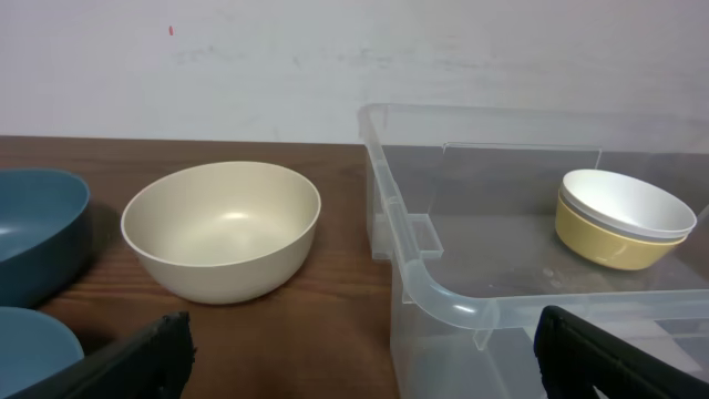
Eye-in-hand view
1. Is the yellow bowl at column 622, row 253 right of the gripper or left of it?
Right.
2. Please say if the container at column 469, row 165 is on the left or right of the tool.
Right.
3. Hey, is the cream bowl at column 217, row 223 within 9 in of your fingertips right now? (Y/N)
N.
4. Is the target, the blue bowl at column 45, row 223, left or right of where the fingers are?
Left.
